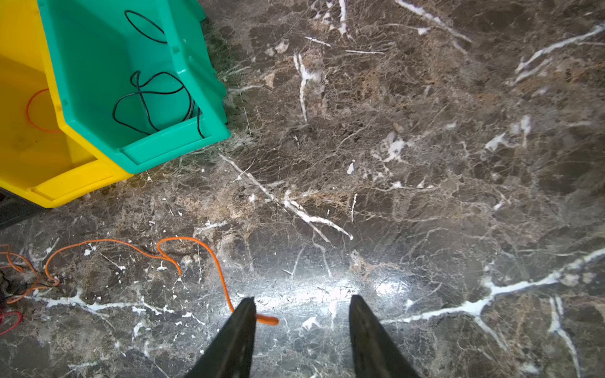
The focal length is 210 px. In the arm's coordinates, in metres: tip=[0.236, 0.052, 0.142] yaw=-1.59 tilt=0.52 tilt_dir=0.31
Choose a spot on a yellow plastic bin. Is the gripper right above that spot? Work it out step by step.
Yellow plastic bin: at (53, 167)
Going straight down, the gripper lands at: (323, 240)
Gap right in the image: about -0.323 m
Gap up in the image: about 0.079 m
Image right, in the arm's axes = (cos(yaw), sin(yaw)) = (cos(-1.59), sin(-1.59)) = (-0.019, -1.000)
Image up, in the arm's axes = (-sin(yaw), cos(yaw)) = (1.000, -0.019)
Move = gap right * image right + gap up * image up = -0.323 * (-0.019, -1.000) + 0.079 * (1.000, -0.019) = (0.085, 0.321) m
Goal = tip + move = (0.236, 0.052) + (0.085, 0.321) = (0.321, 0.373) m
Length of the move = sqrt(0.085^2 + 0.321^2) = 0.332 m
Lined up (within 0.02 m)? 0.332 >= 0.02, so no
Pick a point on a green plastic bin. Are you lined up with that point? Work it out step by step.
Green plastic bin: at (99, 49)
Going straight down, the gripper lands at: (323, 240)
Gap right in the image: about -0.230 m
Gap up in the image: about 0.191 m
Image right, in the arm's axes = (cos(yaw), sin(yaw)) = (cos(-1.59), sin(-1.59)) = (-0.019, -1.000)
Image up, in the arm's axes = (-sin(yaw), cos(yaw)) = (1.000, -0.019)
Move = gap right * image right + gap up * image up = -0.230 * (-0.019, -1.000) + 0.191 * (1.000, -0.019) = (0.195, 0.226) m
Goal = tip + move = (0.236, 0.052) + (0.195, 0.226) = (0.431, 0.278) m
Length of the move = sqrt(0.195^2 + 0.226^2) = 0.298 m
Lined up (within 0.02 m)? 0.298 >= 0.02, so no
